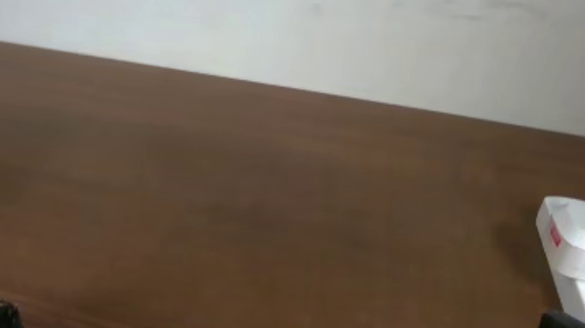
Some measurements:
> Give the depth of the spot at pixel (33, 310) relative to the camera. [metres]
Its depth is about 0.312 metres.
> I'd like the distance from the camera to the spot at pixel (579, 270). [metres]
About 0.341 metres.
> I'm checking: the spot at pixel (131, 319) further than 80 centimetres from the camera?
No
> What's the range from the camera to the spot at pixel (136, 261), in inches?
Depth: 14.1 inches.
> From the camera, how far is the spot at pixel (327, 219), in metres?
0.419 metres, roughly.
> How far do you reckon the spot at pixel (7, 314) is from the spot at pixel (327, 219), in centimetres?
About 33.8 centimetres.
